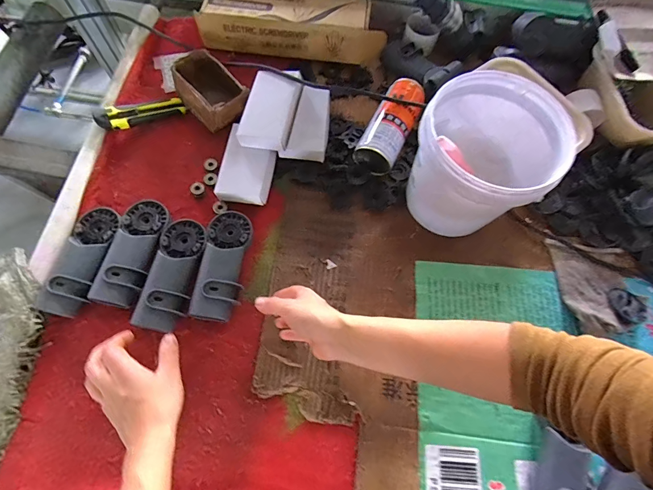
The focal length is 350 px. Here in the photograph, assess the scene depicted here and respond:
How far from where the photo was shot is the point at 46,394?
17.82 inches

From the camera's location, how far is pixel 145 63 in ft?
2.101

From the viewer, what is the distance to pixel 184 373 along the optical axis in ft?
1.531

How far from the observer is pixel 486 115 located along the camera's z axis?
51.0cm

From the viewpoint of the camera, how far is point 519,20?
0.616 metres

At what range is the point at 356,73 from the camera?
0.654m

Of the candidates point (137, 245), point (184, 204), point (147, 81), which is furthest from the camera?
point (147, 81)

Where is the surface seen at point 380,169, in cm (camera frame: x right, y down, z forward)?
(8.9, -12.4, 58.1)

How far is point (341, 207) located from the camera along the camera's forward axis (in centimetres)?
57.6

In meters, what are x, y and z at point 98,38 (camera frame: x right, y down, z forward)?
(-0.553, -0.499, 0.853)

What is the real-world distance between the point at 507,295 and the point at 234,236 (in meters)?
0.419

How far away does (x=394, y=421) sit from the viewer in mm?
463

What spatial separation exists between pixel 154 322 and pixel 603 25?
86.1 cm

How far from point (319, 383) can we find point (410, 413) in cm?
12.6

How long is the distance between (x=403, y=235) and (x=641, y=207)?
0.391m

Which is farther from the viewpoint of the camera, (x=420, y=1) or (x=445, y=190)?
(x=420, y=1)

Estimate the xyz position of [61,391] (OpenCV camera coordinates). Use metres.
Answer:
(-0.341, 0.189, 0.453)

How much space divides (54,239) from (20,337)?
0.457 ft

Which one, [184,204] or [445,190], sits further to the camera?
[184,204]

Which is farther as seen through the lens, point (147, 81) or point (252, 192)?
point (147, 81)

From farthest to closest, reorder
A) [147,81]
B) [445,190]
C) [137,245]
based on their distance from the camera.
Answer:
[147,81], [137,245], [445,190]

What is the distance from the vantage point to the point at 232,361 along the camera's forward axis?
48.0cm

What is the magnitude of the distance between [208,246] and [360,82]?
406 millimetres
